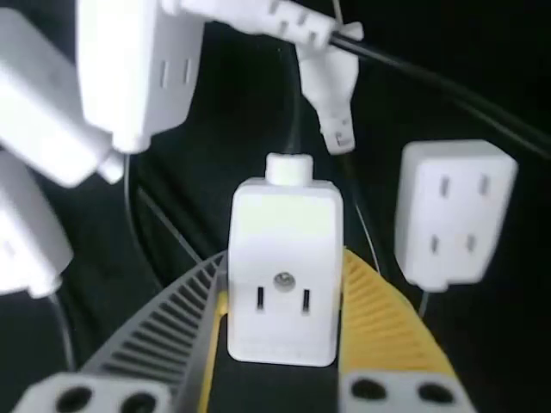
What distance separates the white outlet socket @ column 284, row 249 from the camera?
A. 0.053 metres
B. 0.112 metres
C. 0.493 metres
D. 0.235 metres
B
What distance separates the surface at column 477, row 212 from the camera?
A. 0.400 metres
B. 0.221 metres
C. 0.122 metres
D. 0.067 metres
C
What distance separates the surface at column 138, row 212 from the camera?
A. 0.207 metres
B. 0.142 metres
B
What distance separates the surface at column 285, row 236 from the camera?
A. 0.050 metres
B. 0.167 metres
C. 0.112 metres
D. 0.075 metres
C
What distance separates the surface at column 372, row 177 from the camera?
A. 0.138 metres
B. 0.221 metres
A
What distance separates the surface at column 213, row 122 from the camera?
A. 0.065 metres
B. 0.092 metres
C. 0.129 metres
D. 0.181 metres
C
